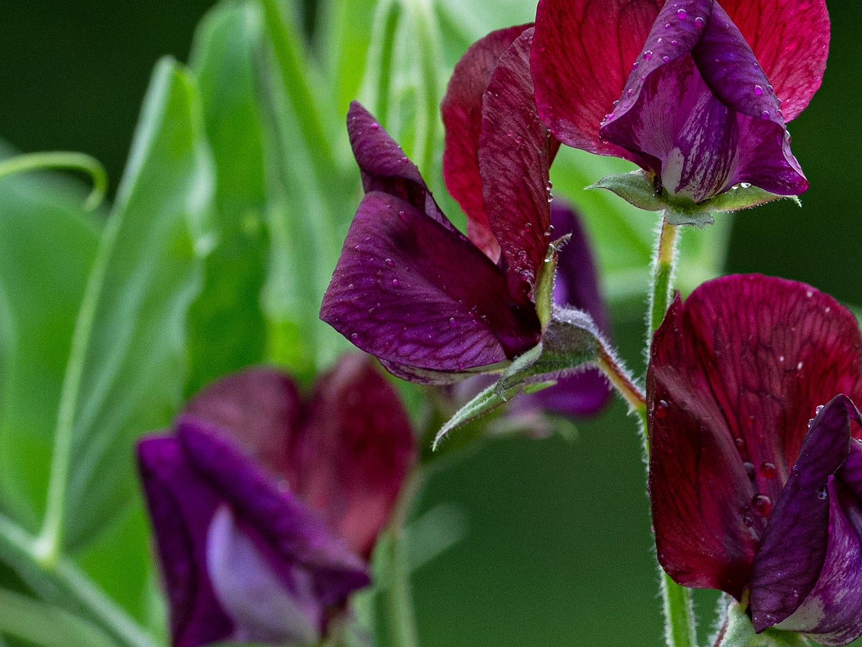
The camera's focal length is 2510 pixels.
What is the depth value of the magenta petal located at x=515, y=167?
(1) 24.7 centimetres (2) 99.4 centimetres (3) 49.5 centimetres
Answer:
1
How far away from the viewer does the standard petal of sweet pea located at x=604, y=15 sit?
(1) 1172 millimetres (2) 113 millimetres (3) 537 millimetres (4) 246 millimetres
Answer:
4
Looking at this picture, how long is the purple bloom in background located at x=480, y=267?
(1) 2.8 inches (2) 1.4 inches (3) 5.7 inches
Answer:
2
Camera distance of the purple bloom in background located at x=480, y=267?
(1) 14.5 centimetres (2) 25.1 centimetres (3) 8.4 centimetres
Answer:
2
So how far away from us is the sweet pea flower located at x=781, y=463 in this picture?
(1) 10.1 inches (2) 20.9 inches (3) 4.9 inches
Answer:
1
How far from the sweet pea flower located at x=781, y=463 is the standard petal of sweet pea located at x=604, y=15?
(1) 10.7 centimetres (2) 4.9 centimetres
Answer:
2
